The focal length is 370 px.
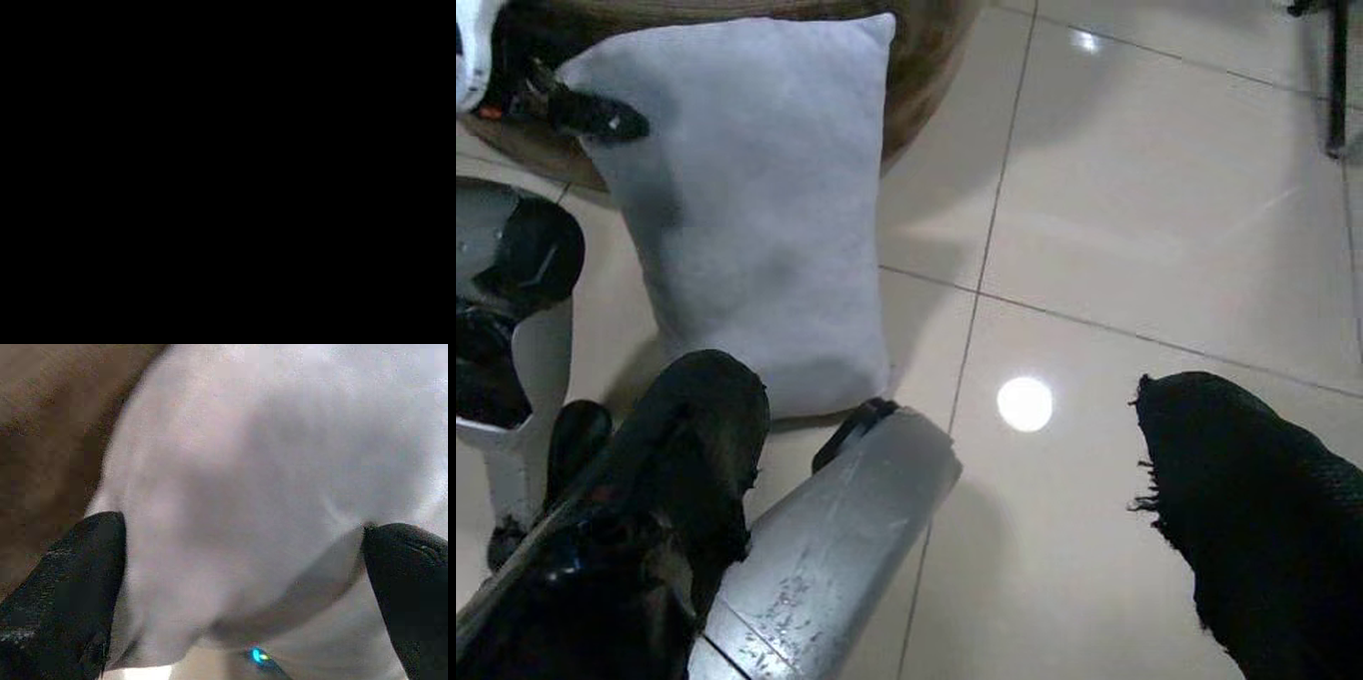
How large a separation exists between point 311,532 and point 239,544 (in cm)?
1.8

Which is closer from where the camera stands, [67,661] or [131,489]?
[67,661]

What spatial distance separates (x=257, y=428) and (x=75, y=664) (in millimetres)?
64

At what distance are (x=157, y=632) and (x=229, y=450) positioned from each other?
49 mm

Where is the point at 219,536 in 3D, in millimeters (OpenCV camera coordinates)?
(-1, 6, 87)

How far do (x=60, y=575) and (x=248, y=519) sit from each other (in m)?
0.044

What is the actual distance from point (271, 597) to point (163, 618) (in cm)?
2.9

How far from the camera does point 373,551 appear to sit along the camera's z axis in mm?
94

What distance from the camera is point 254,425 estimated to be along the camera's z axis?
8.7cm

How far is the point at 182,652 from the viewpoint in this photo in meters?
0.109

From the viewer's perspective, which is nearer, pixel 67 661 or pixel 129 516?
pixel 67 661

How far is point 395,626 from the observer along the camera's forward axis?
0.091 m

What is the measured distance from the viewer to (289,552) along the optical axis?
95mm

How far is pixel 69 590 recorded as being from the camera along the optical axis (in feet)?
0.222

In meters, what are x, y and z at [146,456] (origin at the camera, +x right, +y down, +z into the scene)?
(-0.019, -0.013, 0.090)

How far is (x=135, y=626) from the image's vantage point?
0.305 ft

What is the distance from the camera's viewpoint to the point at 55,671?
6.5 cm

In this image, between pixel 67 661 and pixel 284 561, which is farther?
pixel 284 561

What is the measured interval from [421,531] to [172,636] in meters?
0.065

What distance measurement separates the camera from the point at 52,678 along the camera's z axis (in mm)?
64

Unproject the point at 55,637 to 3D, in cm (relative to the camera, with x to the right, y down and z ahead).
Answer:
(-2.9, 2.1, 6.4)
